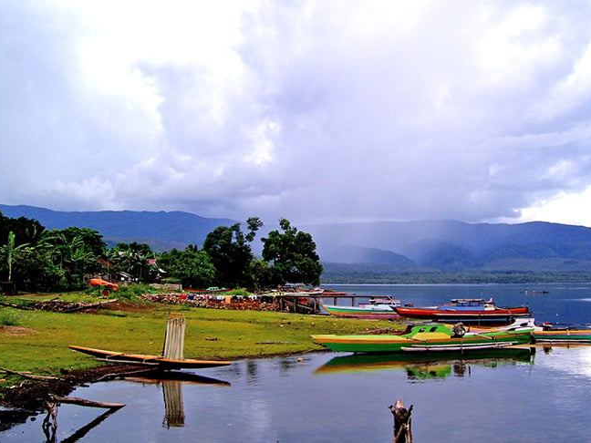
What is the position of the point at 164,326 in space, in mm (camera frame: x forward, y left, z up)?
(36811, 9076, -7311)

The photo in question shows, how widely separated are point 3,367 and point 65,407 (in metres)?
3.44

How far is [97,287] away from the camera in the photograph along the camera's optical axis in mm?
57581

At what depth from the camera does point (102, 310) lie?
43.0m

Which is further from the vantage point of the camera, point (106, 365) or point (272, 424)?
point (106, 365)

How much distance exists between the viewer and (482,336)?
34.5 m

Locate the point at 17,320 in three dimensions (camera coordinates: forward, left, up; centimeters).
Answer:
(3306, 1731, -617)

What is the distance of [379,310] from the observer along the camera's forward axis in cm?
6306

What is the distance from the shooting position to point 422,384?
24.3 metres

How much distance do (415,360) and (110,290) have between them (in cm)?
3432

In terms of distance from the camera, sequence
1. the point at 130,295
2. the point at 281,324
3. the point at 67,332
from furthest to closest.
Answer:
the point at 130,295 > the point at 281,324 > the point at 67,332

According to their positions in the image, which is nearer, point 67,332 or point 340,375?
point 340,375

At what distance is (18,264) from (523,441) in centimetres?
5442

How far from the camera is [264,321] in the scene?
45958mm

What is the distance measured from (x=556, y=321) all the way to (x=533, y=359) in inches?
1458

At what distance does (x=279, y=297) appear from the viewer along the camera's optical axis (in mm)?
65367

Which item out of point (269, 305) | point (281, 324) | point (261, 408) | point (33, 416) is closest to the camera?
point (33, 416)

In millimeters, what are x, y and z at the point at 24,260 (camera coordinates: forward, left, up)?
(57086, 29205, -4181)

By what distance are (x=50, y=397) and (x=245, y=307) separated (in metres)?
46.0

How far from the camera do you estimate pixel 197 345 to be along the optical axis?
3014 centimetres

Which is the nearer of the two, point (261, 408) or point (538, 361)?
point (261, 408)

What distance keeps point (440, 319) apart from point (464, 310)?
2.78 m

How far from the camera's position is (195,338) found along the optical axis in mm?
32478
